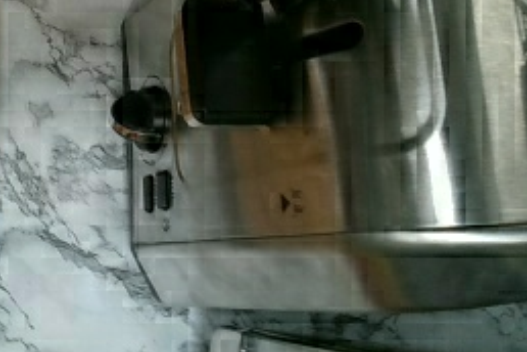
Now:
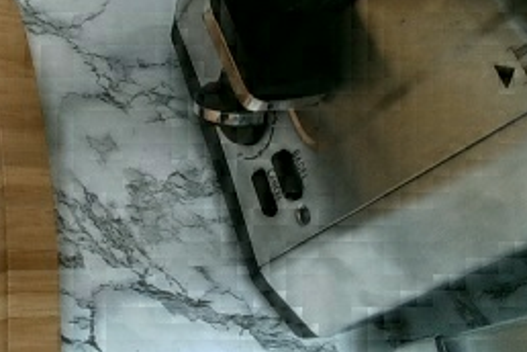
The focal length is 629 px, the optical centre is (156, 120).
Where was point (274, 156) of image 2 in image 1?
[159, 172]
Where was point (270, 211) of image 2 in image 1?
[149, 209]
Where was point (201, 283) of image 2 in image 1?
[94, 239]
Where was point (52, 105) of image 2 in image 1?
[4, 69]
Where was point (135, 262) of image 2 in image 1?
[44, 214]
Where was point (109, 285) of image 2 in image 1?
[18, 229]
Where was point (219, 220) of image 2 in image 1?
[124, 190]
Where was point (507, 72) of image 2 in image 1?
[286, 203]
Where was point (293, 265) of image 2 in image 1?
[152, 255]
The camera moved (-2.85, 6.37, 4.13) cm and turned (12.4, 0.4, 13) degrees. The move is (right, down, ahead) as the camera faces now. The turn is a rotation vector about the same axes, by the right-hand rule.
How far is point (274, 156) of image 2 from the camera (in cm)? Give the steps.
Same point in image 1: (159, 172)
Lens distortion: small
Without the rotation = (159, 172) rotated by (-12.4, -0.4, -13) degrees = (183, 311)
Shift in y = 311 − 156 = 155 px
Pixels from centre = 311 − 120 = 191 px
Depth = (focal length × move down − pixels from centre × move ahead) / shift = (629 × 6.37 − 191 × 4.13) / 155 = (4006.73 − 788.83) / 155 = 3217.9 / 155 = 20.8 cm
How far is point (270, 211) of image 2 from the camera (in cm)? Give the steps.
Same point in image 1: (149, 209)
Lens distortion: small
Without the rotation = (149, 209) rotated by (-12.4, -0.4, -13) degrees = (181, 353)
Shift in y = 353 − 211 = 142 px
Pixels from centre = 353 − 120 = 233 px
Depth = (focal length × move down − pixels from centre × move ahead) / shift = (629 × 6.37 − 233 × 4.13) / 142 = (4006.73 − 962.29) / 142 = 3044.44 / 142 = 21.4 cm
